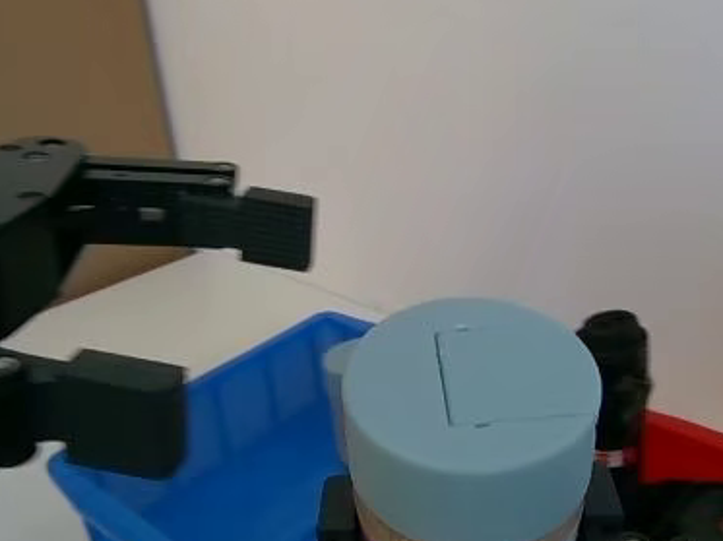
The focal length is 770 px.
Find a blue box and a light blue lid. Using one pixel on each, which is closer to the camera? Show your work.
Blue box: pixel (239, 503), depth ≈ 51.3 cm
Light blue lid: pixel (471, 394), depth ≈ 13.0 cm
Depths: 13.0 < 51.3
Answer: light blue lid
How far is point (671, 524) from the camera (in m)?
0.26
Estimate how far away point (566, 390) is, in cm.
13.4
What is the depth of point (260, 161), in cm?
79.1
